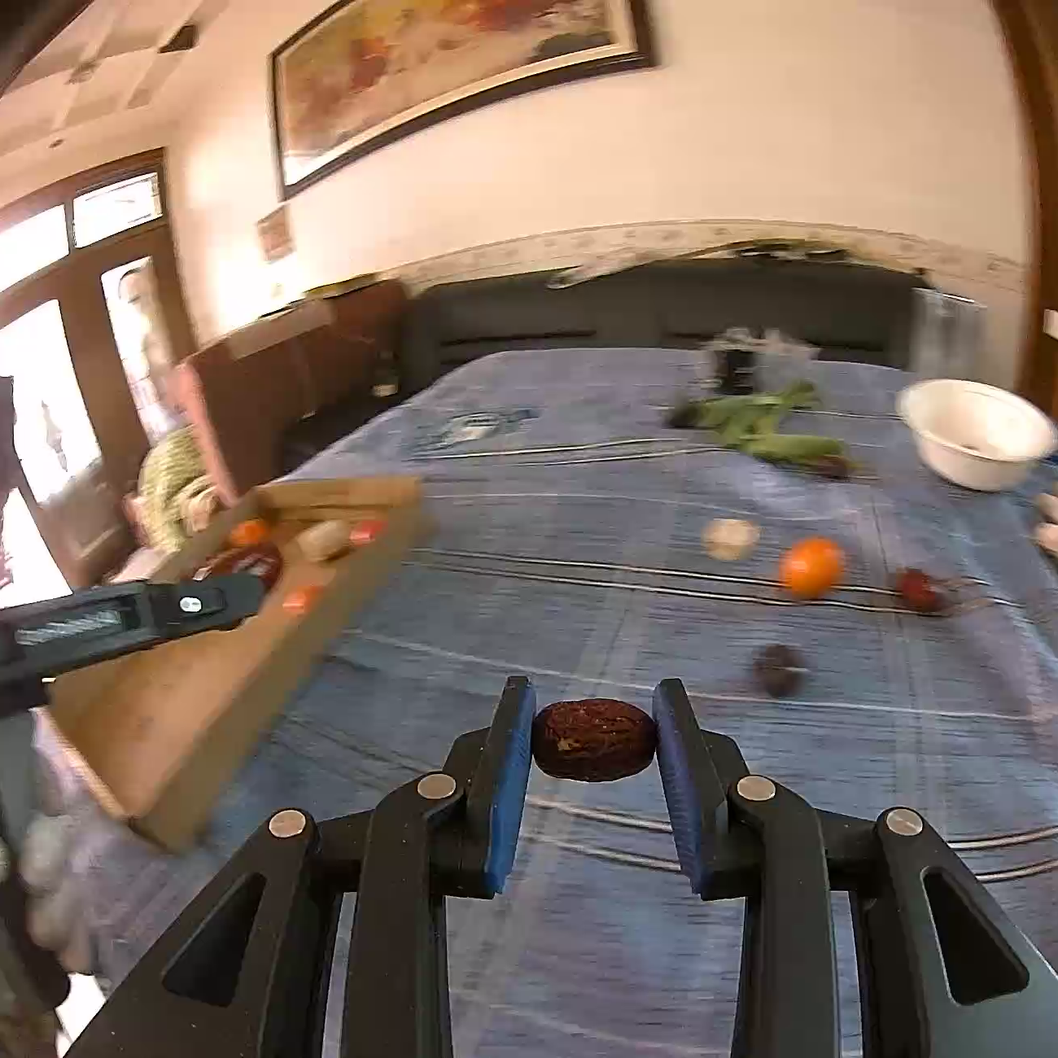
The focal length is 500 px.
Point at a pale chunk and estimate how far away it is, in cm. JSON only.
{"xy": [727, 538], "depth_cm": 29.3}
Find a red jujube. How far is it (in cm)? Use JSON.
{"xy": [918, 586], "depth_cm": 23.8}
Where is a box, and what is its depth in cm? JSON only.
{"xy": [214, 675], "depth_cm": 24.2}
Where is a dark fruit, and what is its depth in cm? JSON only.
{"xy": [776, 667], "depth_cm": 20.8}
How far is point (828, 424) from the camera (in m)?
0.45
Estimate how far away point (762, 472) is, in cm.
34.9
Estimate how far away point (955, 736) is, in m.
0.17
